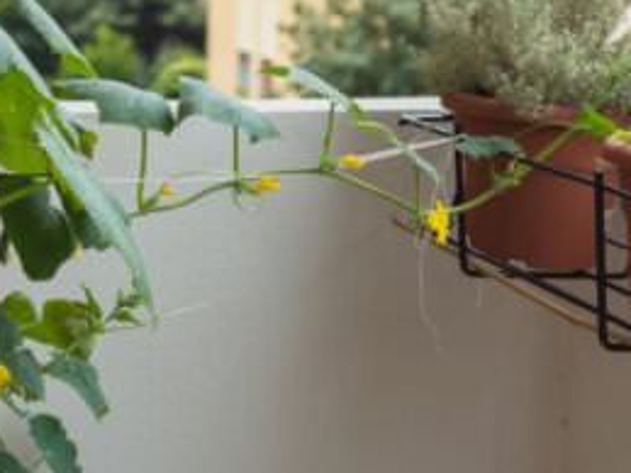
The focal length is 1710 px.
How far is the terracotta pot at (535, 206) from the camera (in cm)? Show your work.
Edge pixels: (554, 110), (554, 274)
Physical span ≈ 14.4 cm
Span in the image = 274 - 110 = 164 px
Distance from the camera = focal length * physical span / span in the image = 1710 * 14.4 / 164 = 150.1 cm
